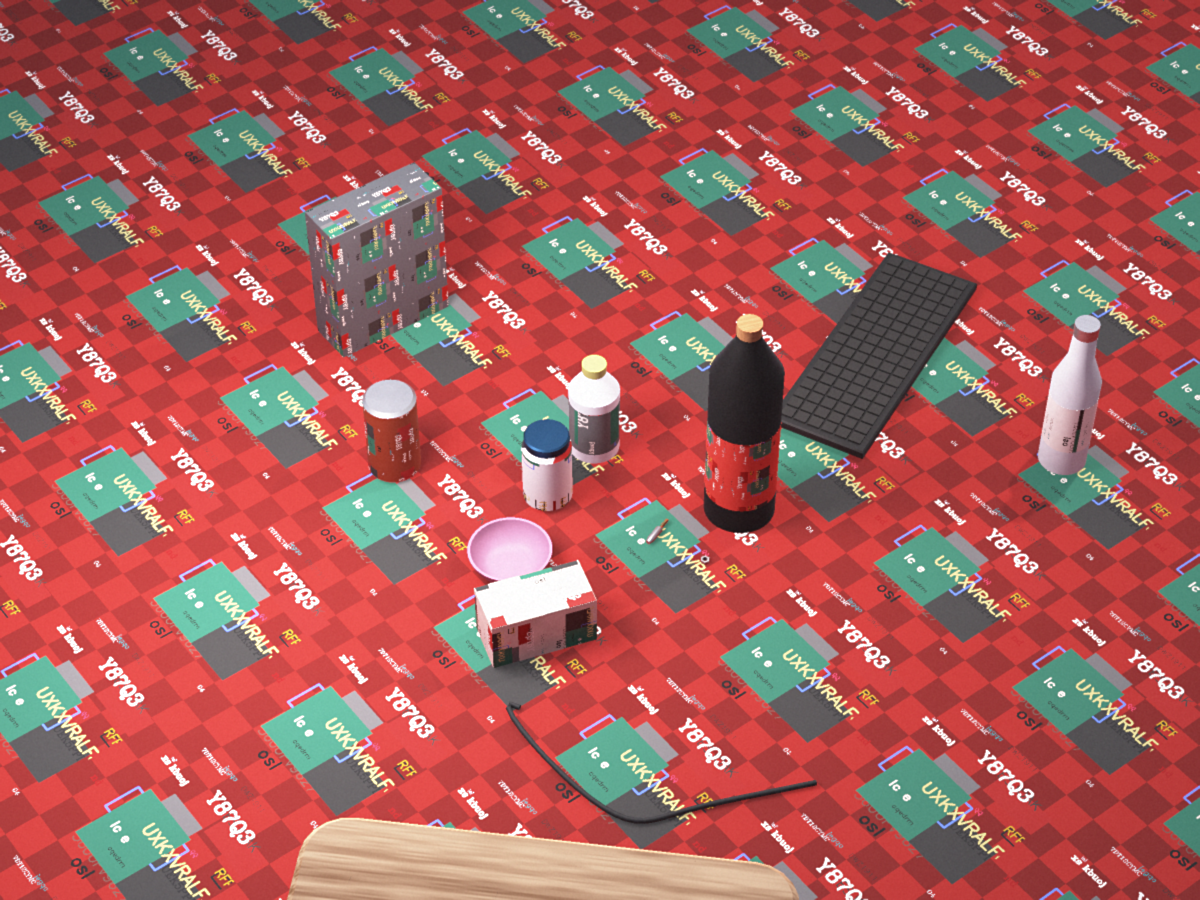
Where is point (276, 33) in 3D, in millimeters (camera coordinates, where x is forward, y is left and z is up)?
(3786, 482, 620)

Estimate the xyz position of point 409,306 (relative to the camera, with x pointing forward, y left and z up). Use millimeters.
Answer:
(3327, 249, 188)

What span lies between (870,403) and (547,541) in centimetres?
47.7

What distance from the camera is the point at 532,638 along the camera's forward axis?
2.94 meters

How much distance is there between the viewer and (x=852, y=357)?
329.0 centimetres

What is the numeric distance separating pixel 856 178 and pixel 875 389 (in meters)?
0.43

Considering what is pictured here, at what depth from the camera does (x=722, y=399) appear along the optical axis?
9.667ft

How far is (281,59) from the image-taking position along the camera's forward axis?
3742mm

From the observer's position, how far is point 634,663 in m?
2.96

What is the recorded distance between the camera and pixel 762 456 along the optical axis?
300.7cm

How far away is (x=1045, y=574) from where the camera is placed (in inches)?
120.18

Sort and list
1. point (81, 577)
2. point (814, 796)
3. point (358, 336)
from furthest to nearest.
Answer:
point (358, 336) → point (81, 577) → point (814, 796)

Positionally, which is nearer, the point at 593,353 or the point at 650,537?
the point at 650,537

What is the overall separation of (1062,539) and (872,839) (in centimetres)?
51.3

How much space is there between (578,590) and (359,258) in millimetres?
561

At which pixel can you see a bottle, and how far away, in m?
(1072, 403), 3.075 m

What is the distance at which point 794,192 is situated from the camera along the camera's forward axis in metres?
3.54
